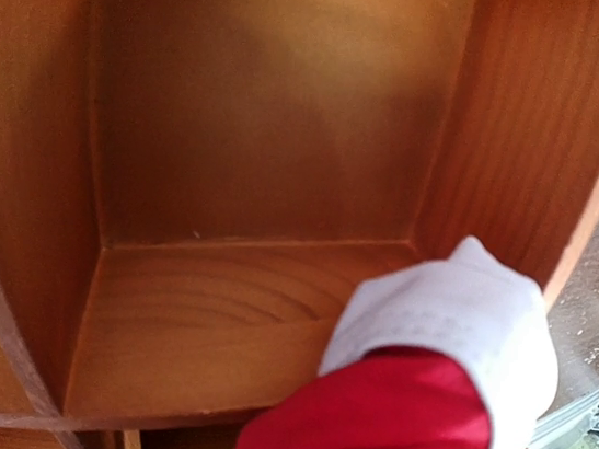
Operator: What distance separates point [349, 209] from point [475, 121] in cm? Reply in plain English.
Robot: The straight-line distance between point [349, 209] and point [475, 121] is 3.9 centimetres.
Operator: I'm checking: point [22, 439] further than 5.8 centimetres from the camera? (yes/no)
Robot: Yes.
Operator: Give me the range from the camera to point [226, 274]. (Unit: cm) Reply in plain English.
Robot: The distance from the camera to point [226, 274] is 8.0 centimetres.
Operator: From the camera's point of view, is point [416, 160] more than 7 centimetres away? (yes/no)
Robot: Yes.
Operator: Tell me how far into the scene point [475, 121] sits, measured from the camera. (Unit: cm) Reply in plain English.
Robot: The photo places point [475, 121] at a depth of 7.8 centimetres.
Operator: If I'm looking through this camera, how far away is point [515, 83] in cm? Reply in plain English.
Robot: Seen from the camera, point [515, 83] lies at a depth of 6.5 centimetres.
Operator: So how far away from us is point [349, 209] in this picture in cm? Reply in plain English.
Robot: Along the camera's viewing axis, point [349, 209] is 9.3 centimetres out.
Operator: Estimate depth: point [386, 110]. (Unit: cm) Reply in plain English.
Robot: From the look of it, point [386, 110] is 8.1 centimetres from the camera.
